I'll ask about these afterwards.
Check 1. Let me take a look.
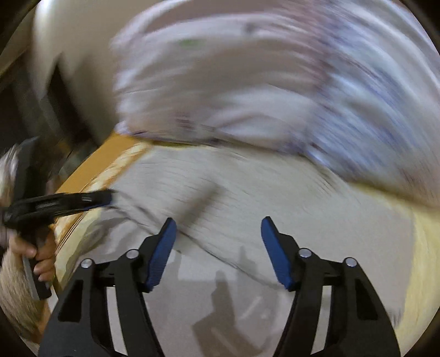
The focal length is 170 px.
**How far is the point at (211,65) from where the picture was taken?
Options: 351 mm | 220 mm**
220 mm

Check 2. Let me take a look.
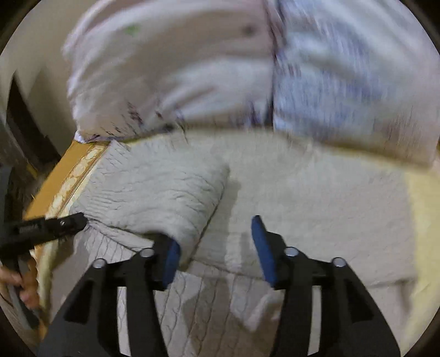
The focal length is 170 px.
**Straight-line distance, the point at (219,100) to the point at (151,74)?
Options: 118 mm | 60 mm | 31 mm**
118 mm

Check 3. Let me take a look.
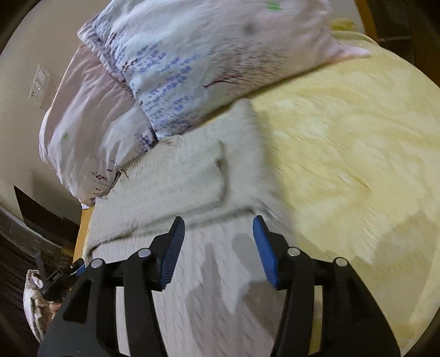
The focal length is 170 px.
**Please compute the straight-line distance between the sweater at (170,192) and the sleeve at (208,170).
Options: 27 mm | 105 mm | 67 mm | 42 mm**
67 mm

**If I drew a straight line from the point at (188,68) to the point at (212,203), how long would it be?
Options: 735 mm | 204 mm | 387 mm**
204 mm

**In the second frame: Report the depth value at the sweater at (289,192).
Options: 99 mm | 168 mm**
168 mm

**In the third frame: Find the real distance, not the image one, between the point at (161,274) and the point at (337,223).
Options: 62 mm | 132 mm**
132 mm

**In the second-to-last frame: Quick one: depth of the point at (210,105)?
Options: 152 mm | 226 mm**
226 mm

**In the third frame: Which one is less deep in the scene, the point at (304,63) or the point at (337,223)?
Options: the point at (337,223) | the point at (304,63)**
the point at (337,223)

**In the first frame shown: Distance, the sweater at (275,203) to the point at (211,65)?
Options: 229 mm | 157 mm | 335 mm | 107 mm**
229 mm

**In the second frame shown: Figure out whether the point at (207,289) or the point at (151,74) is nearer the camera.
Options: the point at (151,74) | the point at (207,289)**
the point at (207,289)

